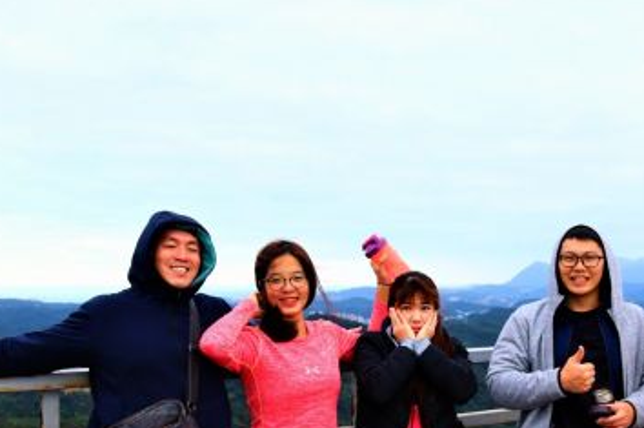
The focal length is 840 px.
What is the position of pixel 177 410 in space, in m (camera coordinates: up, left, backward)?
(-0.65, 0.48, -2.80)

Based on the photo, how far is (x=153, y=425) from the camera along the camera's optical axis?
275cm

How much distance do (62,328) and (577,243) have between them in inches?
75.9

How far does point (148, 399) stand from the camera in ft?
9.37

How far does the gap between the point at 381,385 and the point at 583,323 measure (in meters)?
0.89

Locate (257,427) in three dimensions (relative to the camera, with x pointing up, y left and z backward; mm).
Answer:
(-766, 232, -3007)

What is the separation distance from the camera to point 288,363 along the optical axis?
3.01 m

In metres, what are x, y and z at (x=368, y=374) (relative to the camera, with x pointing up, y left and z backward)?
(-0.59, -0.17, -3.08)

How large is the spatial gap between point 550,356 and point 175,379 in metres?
1.46

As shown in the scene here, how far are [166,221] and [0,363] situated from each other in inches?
28.2

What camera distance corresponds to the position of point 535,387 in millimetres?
3105

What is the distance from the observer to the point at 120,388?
2866 millimetres

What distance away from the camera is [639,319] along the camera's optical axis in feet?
10.5

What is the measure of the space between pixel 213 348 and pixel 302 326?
41cm

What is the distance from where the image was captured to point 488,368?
3375 millimetres

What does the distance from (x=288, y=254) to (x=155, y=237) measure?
472 mm

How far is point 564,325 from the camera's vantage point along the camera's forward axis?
3306 millimetres

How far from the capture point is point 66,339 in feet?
9.51
